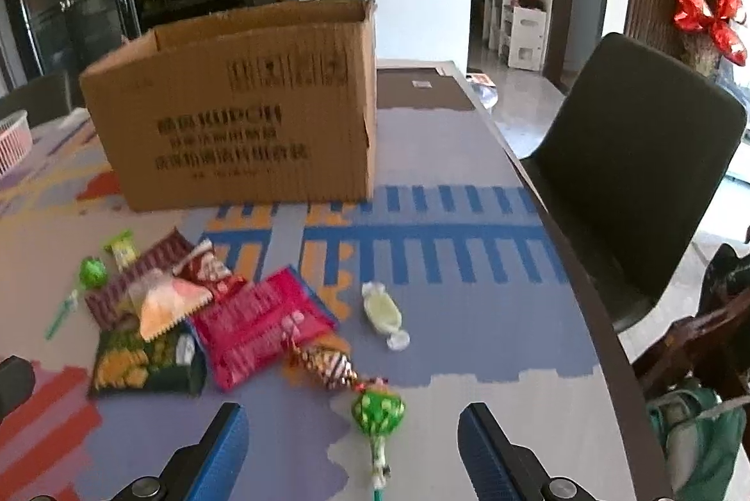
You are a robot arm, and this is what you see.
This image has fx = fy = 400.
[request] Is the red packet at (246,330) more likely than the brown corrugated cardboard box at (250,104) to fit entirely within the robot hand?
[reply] yes
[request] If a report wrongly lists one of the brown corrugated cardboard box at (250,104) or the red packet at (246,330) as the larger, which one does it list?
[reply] the red packet
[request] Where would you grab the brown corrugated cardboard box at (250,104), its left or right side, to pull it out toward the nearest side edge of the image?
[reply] left
